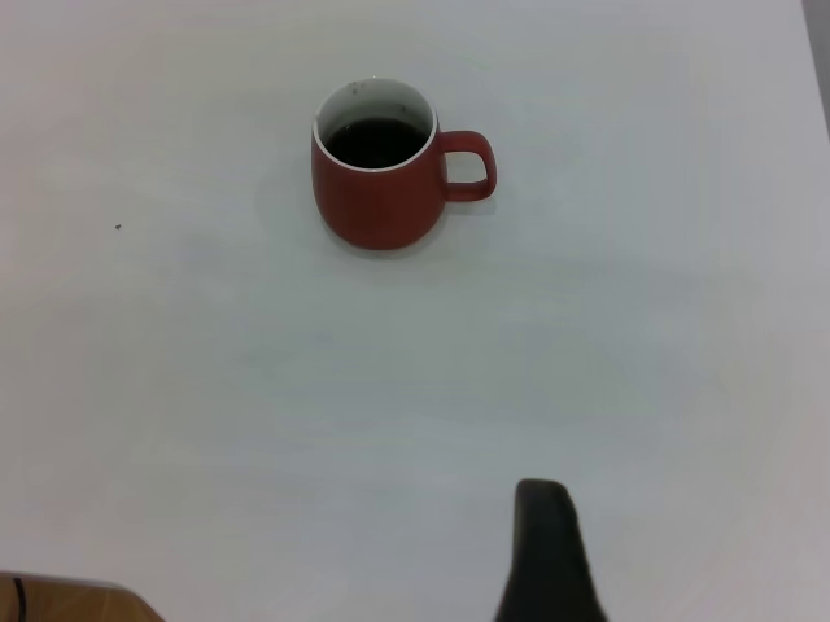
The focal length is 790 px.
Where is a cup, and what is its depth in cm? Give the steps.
Position in the image: (379, 182)
Edge pixels: (347, 85), (433, 226)
Span in pixels = √((433 − 347)² + (226 − 85)²) = 165 px
Physical span ≈ 11.2 cm
Depth = focal length × physical span / span in pixels = 790 × 11.2 / 165 = 53.6 cm
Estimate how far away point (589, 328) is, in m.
0.540
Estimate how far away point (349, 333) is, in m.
0.537
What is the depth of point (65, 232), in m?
0.575
